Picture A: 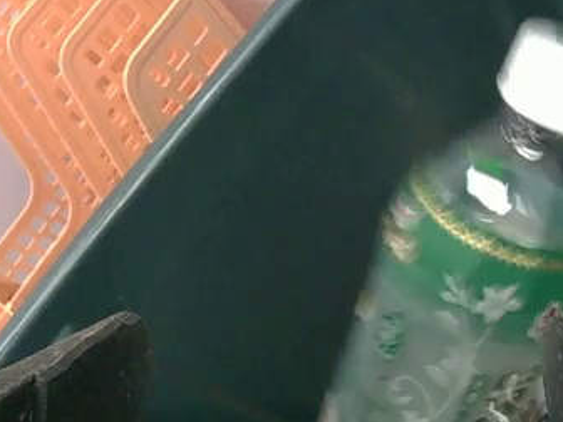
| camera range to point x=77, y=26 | 0.52 m |
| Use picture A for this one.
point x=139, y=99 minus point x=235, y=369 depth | 0.16 m |
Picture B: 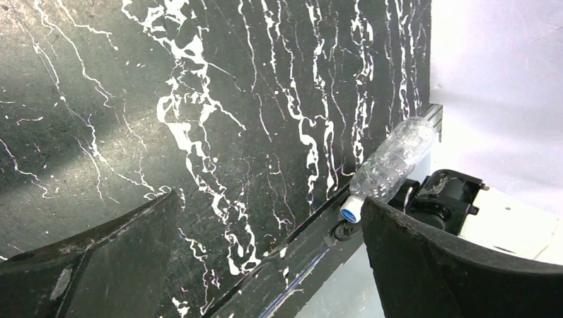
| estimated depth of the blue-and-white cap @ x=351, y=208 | 0.43 m |
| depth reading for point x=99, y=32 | 0.19 m |
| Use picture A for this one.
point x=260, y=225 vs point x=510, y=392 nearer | Point x=510, y=392 |
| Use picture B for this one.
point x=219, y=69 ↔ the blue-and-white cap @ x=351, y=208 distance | 0.27 m |
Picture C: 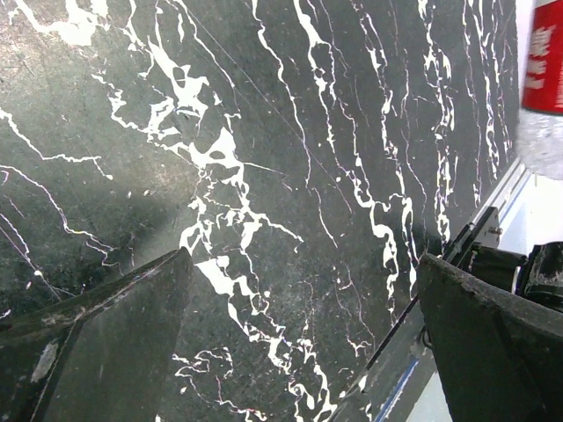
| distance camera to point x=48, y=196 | 0.16 m |
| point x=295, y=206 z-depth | 0.25 m |
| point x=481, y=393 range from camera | 0.09 m |
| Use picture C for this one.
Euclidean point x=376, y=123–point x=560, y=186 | 0.53 m |
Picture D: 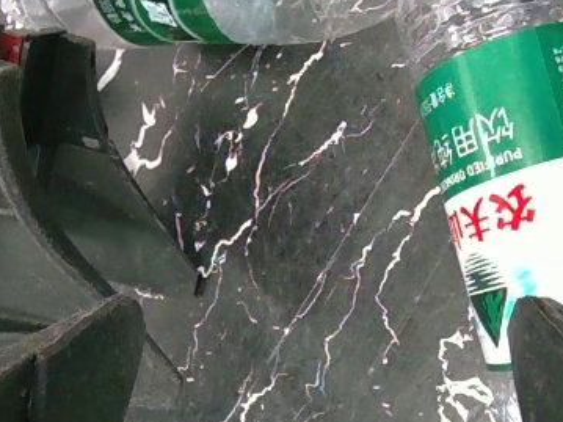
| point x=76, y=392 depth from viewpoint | 0.12 m |
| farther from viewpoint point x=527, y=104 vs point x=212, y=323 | Point x=212, y=323 |
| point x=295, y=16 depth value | 0.26 m |
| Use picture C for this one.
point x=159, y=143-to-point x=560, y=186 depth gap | 0.44 m |
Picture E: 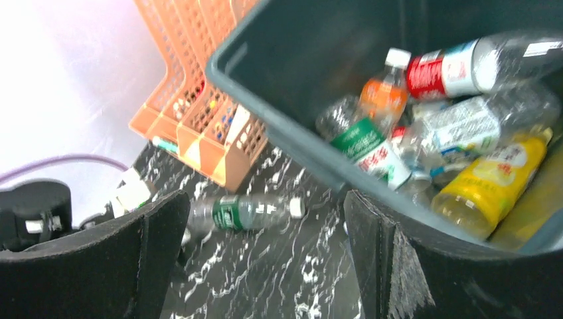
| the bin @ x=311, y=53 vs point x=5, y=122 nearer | The bin @ x=311, y=53 |
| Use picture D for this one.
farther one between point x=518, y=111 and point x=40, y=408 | Point x=518, y=111 |
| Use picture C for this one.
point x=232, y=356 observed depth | 0.23 m |
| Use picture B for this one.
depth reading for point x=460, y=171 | 0.73 m |
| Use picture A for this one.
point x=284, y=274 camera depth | 0.31 m |
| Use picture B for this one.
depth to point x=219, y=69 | 0.27 m |
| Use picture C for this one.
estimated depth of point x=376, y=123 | 0.30 m |
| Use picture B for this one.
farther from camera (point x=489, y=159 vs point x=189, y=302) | Point x=489, y=159 |
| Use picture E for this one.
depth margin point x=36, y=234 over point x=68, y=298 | 0.25 m |
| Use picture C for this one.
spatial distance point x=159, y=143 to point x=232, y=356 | 0.13 m |
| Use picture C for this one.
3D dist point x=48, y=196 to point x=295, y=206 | 0.14 m |
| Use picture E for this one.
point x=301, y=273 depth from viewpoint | 0.48 m |
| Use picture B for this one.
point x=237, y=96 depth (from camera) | 0.28 m |
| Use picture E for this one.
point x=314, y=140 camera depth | 0.19 m |
